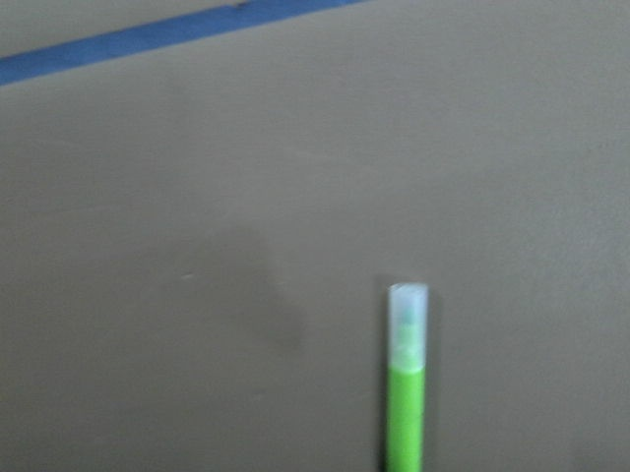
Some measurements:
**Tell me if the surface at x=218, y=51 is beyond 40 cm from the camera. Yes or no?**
No.

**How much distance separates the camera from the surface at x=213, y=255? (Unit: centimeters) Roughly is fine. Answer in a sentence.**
Along the camera's viewing axis, the surface at x=213, y=255 is 20 cm out.

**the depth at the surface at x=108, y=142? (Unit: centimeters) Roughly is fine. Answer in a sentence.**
The depth of the surface at x=108, y=142 is 18 cm.

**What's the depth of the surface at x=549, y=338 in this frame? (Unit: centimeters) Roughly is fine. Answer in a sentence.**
Looking through the camera, the surface at x=549, y=338 is about 21 cm away.

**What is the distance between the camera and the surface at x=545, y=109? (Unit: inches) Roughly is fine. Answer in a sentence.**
The surface at x=545, y=109 sits 8 in from the camera.

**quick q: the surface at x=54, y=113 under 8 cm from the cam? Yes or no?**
No.

